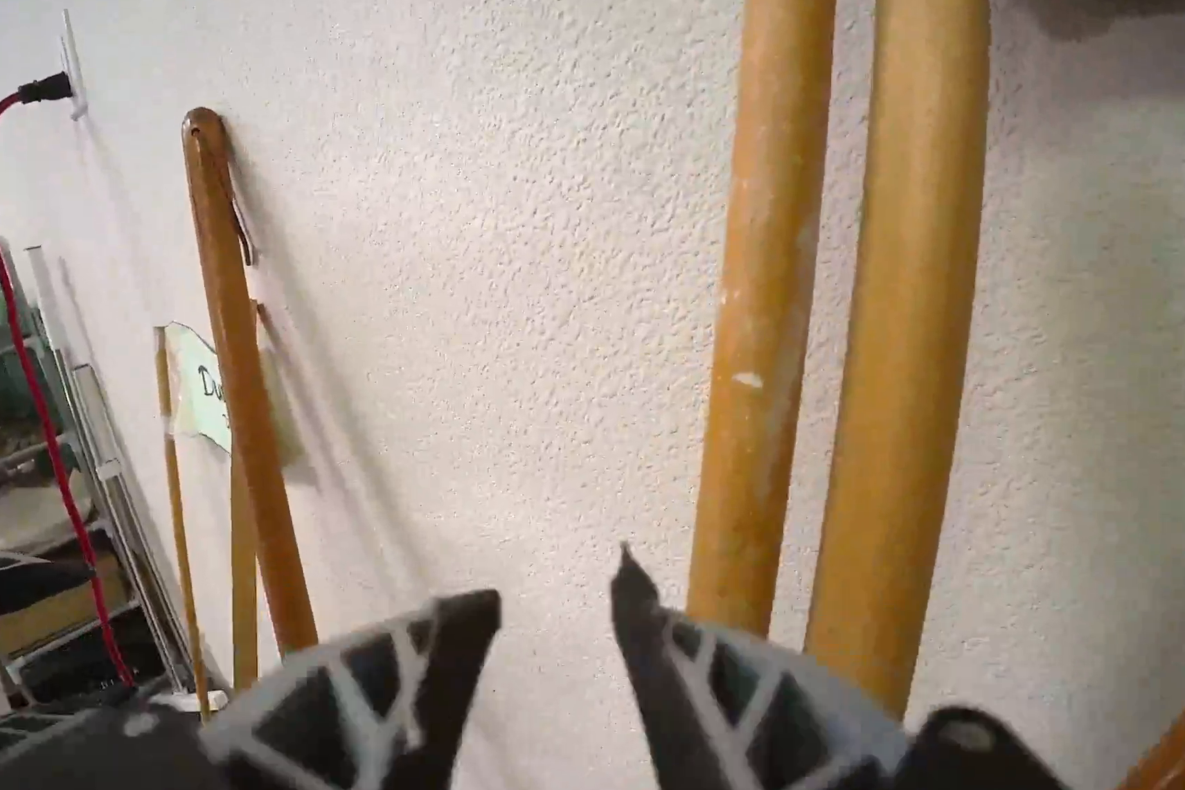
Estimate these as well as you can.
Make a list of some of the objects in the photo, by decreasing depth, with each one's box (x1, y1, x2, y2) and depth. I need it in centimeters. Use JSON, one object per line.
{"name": "paper sign", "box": [165, 323, 231, 453], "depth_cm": 70.5}
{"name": "wooden pole", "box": [231, 454, 259, 692], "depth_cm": 53.7}
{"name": "curved brown wooden stick", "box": [182, 108, 317, 656], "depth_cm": 48.7}

